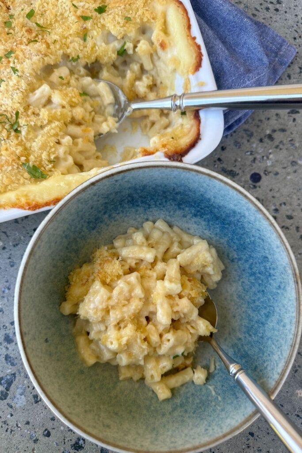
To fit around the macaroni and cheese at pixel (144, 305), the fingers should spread 11.1 cm.
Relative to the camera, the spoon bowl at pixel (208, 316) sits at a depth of 45.3 cm.
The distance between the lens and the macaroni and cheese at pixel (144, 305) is 42.7 cm.
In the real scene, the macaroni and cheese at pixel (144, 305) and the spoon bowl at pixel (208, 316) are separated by 5.3 cm, point to point.
